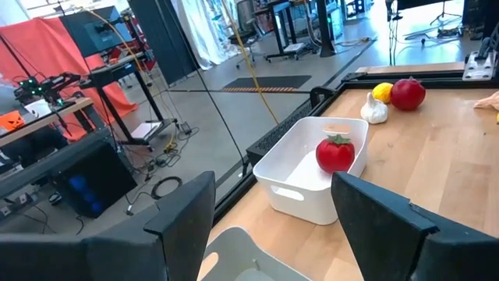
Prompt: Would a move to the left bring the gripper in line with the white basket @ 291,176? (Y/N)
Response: N

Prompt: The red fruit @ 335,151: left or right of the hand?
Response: right

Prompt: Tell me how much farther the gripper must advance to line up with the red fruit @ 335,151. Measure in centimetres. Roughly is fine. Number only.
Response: 28

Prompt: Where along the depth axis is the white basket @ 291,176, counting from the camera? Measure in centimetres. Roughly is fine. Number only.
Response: 50

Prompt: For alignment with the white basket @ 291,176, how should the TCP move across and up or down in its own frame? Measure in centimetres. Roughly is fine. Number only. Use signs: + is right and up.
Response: (7, -18)

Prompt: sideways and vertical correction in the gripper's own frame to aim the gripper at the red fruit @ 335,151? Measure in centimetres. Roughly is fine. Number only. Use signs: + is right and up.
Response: (12, -10)

